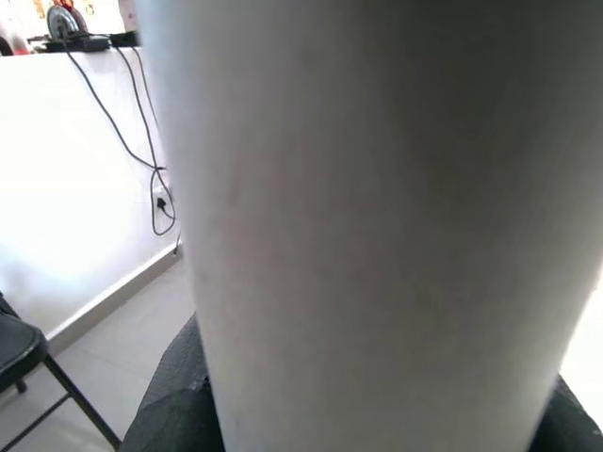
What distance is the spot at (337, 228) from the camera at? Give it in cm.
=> about 4.8 centimeters
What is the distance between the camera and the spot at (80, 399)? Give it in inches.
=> about 31.6 inches
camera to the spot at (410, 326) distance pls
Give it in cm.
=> about 5.3 centimeters
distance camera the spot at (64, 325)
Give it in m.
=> about 1.126 meters
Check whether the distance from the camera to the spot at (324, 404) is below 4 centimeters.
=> no
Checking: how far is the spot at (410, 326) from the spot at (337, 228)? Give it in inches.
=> about 0.7 inches
